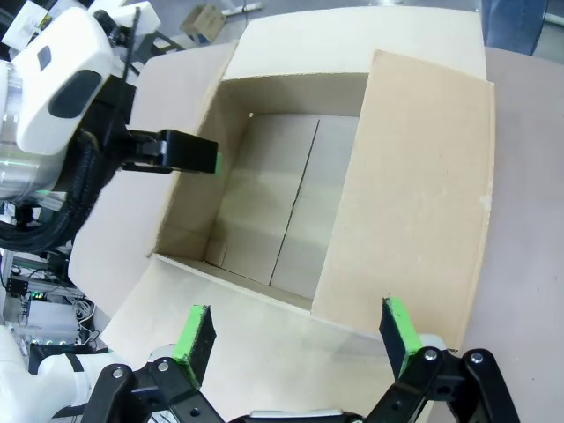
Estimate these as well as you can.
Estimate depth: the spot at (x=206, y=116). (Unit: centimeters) About 40.6 centimeters.
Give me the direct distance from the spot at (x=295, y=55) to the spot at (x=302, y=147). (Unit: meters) The distance is about 0.127 meters.
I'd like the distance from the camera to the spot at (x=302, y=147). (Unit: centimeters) 43.1 centimeters from the camera.
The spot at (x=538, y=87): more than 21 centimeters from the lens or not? yep
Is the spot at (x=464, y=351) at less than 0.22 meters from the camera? nope
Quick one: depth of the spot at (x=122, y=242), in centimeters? Somewhere near 56.6 centimeters.
